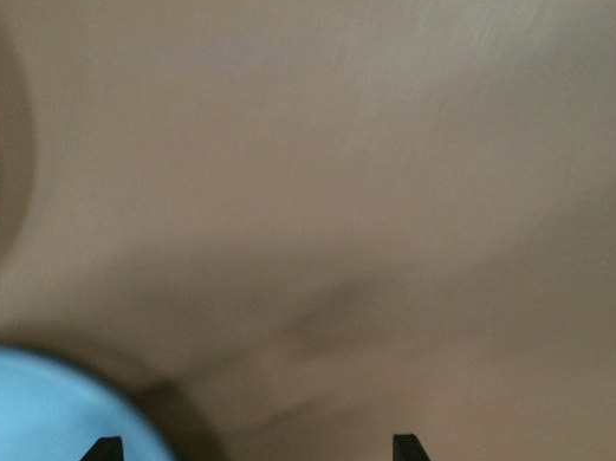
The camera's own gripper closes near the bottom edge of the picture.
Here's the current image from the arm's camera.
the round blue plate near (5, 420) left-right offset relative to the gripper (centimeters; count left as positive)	14.3
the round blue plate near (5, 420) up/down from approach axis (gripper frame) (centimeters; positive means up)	-2.9
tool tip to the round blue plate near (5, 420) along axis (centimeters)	8.1
